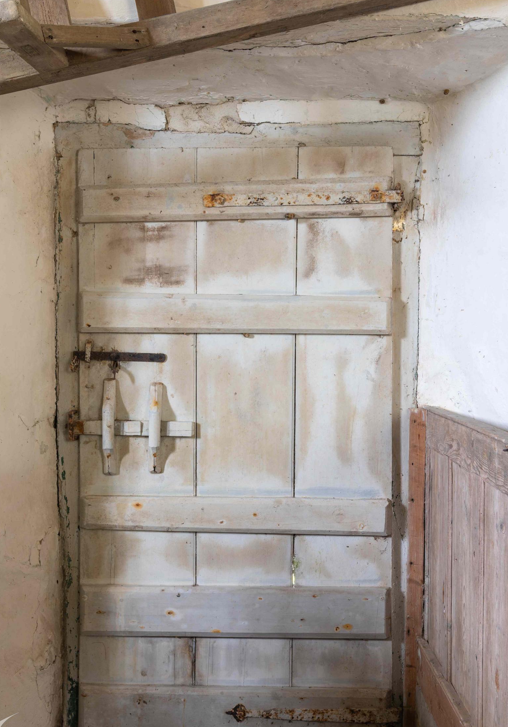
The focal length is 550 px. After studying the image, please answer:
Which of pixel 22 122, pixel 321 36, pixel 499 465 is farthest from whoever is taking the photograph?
pixel 22 122

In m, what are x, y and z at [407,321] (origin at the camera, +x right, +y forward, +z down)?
(0.43, 1.55, -0.12)

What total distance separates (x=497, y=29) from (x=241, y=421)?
1.07 metres

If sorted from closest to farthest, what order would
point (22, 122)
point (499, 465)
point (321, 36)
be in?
point (499, 465), point (321, 36), point (22, 122)

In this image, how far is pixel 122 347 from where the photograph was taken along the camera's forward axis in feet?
5.02

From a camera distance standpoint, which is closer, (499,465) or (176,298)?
(499,465)

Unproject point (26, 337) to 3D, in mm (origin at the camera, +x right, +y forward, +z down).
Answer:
(-605, 1435, -69)

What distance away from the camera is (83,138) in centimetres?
155

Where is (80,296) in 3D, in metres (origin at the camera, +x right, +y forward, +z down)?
(-0.49, 1.52, -0.19)

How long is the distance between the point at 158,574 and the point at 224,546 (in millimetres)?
204

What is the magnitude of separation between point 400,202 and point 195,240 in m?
0.57

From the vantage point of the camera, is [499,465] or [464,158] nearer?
[499,465]

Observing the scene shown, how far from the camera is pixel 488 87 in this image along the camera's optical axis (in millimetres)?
1316

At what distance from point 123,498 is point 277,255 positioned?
31.7 inches

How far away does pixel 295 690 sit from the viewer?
1.49 m

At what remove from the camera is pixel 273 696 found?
4.89 feet

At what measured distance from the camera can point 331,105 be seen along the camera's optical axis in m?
1.54

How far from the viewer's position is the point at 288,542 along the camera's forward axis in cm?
151

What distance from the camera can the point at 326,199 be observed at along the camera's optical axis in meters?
1.50

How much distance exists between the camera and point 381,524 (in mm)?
1494

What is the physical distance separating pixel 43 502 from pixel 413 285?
119cm

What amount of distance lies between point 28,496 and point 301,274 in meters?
0.95
